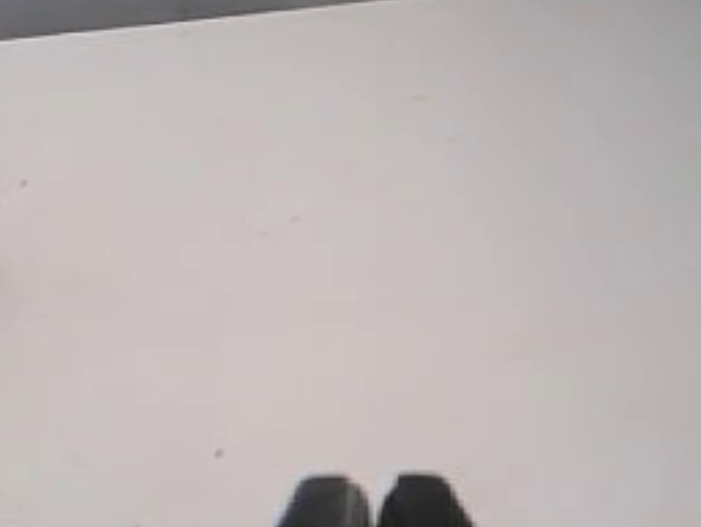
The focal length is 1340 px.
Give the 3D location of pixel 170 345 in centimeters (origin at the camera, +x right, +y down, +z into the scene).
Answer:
(-5.9, 2.7, 44.3)

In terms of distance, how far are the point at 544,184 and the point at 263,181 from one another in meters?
0.110

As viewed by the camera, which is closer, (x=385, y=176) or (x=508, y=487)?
(x=508, y=487)

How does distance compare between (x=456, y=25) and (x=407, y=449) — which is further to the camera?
(x=456, y=25)

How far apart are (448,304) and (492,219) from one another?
0.179 ft

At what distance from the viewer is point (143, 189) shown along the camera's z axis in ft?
1.740

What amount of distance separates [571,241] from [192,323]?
13.7 cm

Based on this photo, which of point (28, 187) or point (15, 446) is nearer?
point (15, 446)

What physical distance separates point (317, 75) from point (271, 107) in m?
0.034

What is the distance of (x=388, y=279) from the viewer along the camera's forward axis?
46.5 centimetres

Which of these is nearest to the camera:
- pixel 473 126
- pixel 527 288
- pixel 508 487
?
pixel 508 487

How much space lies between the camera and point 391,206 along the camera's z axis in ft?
1.661

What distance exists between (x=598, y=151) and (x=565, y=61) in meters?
0.082

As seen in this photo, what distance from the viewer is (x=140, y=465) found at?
394 millimetres

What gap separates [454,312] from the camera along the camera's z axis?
17.55 inches

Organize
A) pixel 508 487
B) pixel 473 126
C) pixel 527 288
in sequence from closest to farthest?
pixel 508 487 → pixel 527 288 → pixel 473 126

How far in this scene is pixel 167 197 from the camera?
523mm

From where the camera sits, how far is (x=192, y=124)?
57.4cm

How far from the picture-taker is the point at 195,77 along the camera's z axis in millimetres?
612

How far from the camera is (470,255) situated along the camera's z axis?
474mm

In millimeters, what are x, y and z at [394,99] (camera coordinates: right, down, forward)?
(19, -70, 579)

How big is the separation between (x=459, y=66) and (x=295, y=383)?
0.230 meters

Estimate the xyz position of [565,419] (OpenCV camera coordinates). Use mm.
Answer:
(64, 46, 397)
